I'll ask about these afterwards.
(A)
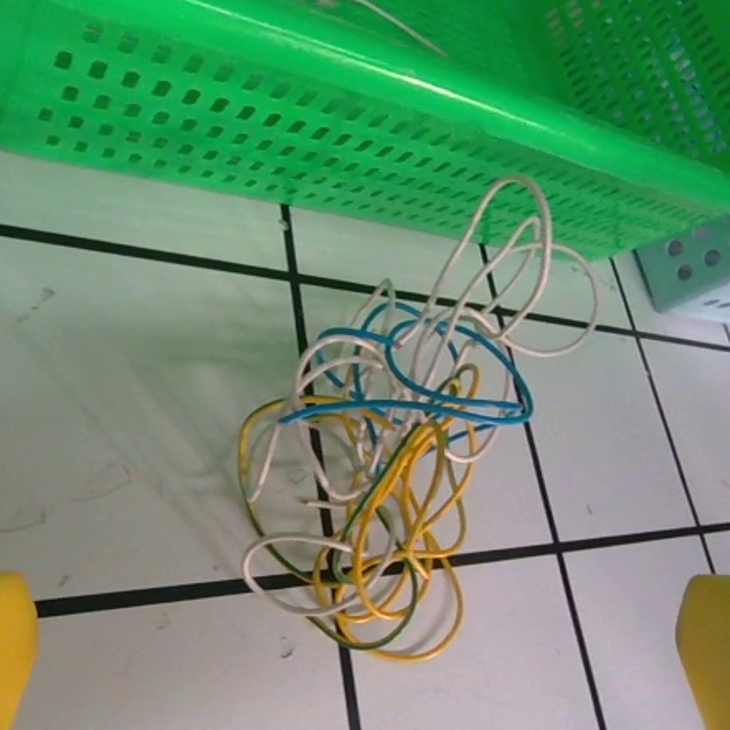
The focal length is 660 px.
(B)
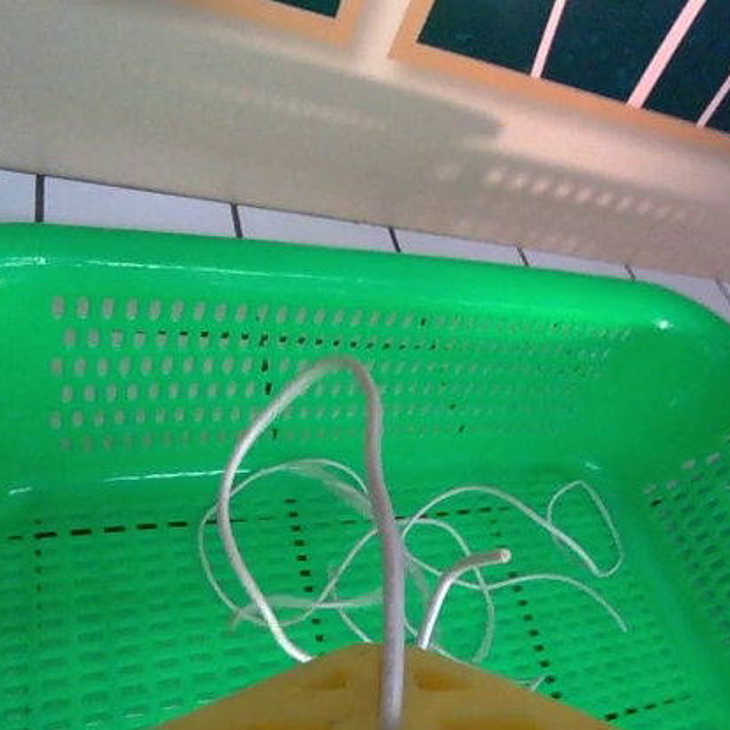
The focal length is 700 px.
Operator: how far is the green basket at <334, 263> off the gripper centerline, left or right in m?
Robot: left: 0.013 metres
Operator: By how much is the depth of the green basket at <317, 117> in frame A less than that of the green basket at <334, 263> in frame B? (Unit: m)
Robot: 0.073 metres
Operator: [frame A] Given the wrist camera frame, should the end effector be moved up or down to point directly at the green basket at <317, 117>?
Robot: up
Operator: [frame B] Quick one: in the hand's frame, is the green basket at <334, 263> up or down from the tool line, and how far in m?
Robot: up: 0.015 metres
